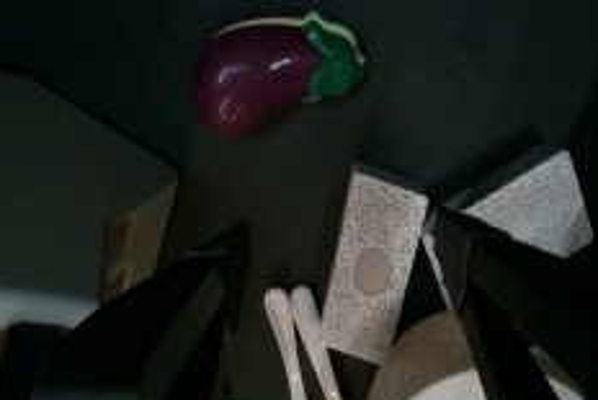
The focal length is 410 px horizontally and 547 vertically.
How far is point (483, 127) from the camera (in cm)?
19.9
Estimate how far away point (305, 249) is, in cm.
22.1
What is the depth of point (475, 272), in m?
0.12
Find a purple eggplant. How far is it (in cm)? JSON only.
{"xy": [248, 73], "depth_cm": 17.4}
